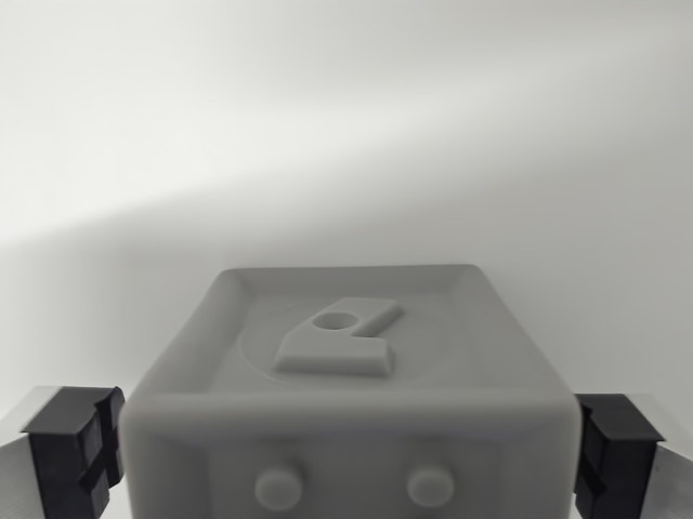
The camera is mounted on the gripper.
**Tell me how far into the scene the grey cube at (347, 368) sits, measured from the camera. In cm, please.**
7.9 cm.

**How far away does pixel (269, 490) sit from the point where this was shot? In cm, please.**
6.9 cm.

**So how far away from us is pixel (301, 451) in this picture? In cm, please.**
6.9 cm.

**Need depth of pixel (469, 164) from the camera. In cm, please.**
10.8 cm.

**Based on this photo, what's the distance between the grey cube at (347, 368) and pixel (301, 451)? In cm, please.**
1.4 cm.

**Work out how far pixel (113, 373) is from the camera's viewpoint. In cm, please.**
12.1 cm.

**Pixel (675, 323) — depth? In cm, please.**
11.7 cm.

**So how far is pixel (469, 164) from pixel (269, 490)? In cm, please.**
7.0 cm.

